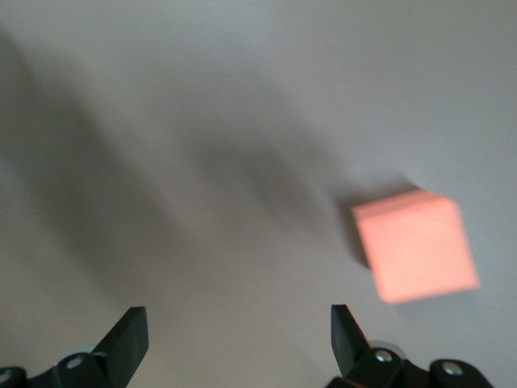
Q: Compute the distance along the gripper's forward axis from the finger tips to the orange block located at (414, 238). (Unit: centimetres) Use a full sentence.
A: Measured along the approach axis, the fingertips are short of the orange block located at (414, 238) by 4.9 cm.
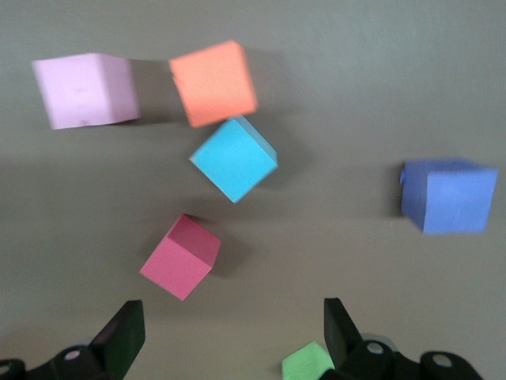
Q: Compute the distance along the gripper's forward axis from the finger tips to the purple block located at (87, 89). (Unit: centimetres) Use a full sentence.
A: Measured along the approach axis, the fingertips are short of the purple block located at (87, 89) by 13.3 cm.
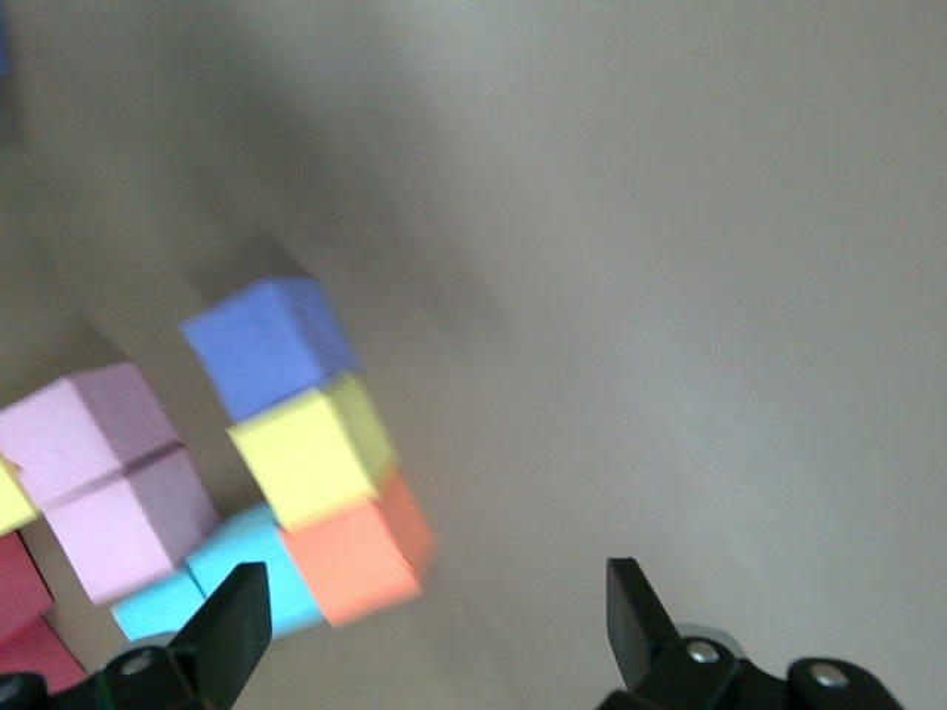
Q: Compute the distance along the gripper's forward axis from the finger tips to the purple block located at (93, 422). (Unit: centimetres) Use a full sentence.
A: Measured along the approach axis, the fingertips are short of the purple block located at (93, 422) by 16.4 cm.
